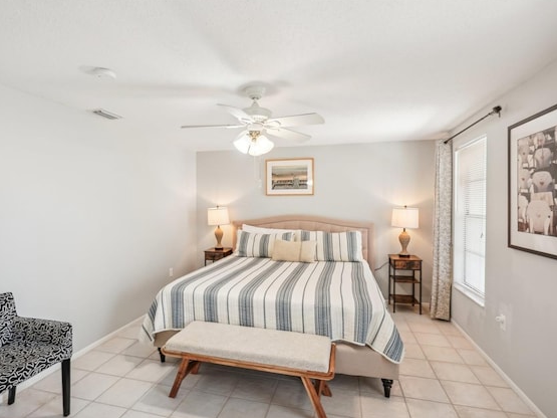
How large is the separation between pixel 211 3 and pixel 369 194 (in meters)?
3.69

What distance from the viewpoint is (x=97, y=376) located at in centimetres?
251

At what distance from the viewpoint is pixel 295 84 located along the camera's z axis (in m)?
2.31

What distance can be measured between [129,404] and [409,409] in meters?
1.98

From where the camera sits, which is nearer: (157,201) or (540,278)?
(540,278)

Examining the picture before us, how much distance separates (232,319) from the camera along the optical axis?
8.31 ft

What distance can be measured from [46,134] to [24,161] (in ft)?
1.05

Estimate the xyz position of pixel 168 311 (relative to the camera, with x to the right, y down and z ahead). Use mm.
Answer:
(-966, 897, 2649)

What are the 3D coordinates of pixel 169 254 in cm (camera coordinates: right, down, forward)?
(-158, 66, 436)

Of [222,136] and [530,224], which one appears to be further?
[222,136]

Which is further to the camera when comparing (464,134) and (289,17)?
(464,134)

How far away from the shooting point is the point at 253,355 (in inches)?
80.5

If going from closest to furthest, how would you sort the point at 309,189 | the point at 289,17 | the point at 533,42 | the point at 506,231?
1. the point at 289,17
2. the point at 533,42
3. the point at 506,231
4. the point at 309,189

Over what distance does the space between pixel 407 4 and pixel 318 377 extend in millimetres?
2068

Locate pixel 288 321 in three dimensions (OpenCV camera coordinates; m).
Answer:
(0.07, 0.88, 2.44)

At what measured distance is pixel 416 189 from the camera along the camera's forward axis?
449 cm

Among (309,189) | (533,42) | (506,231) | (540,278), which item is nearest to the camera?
(533,42)

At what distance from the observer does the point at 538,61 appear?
205 centimetres

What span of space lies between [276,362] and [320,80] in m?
1.96

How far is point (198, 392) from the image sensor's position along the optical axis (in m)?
2.35

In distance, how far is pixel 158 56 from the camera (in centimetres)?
184

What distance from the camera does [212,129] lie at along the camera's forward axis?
3.61 meters

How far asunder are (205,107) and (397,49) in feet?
5.45
